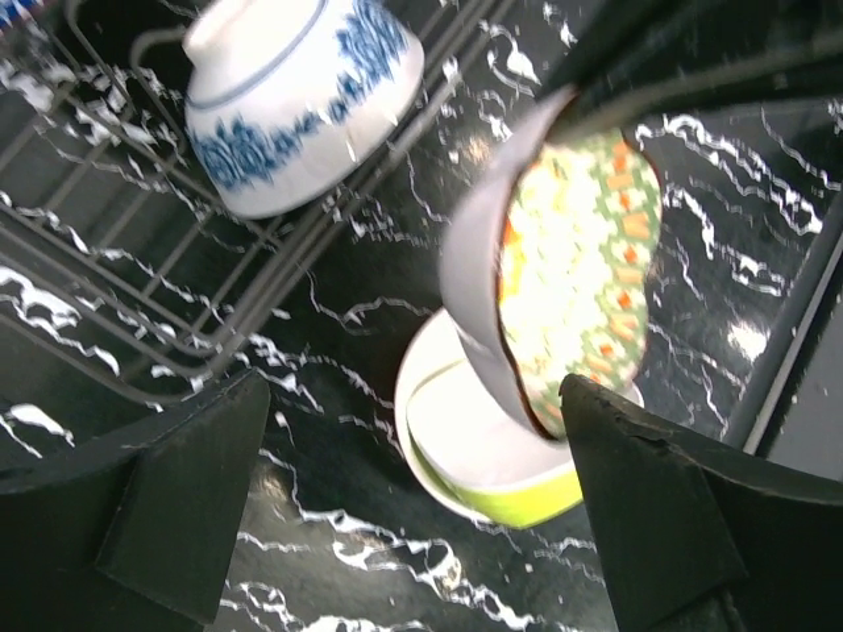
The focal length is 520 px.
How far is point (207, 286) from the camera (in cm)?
28.3
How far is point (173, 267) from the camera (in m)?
0.280
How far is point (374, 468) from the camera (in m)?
0.297
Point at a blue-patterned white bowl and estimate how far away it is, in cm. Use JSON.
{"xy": [303, 84], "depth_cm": 19.0}
